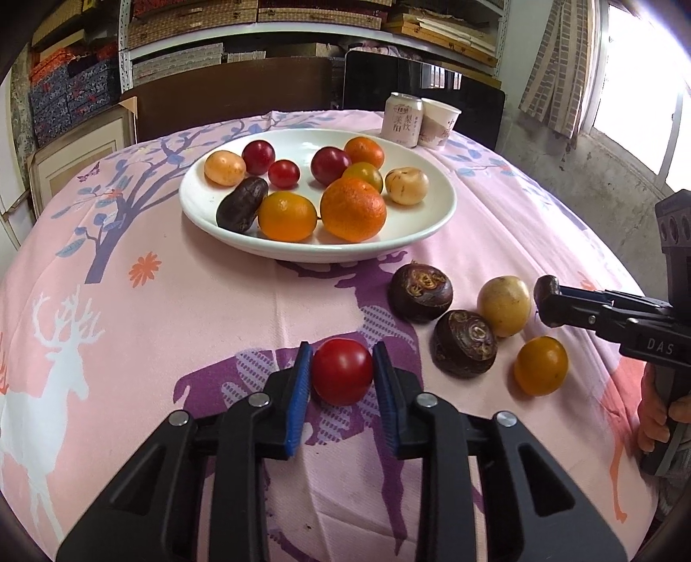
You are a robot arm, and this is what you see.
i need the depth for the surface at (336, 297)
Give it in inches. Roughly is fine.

7

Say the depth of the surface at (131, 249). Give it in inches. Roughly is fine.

7

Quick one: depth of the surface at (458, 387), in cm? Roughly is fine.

13

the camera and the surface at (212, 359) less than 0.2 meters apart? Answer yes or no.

yes

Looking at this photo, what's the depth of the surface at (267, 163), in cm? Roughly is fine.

25

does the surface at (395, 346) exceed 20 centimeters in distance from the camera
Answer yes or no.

no

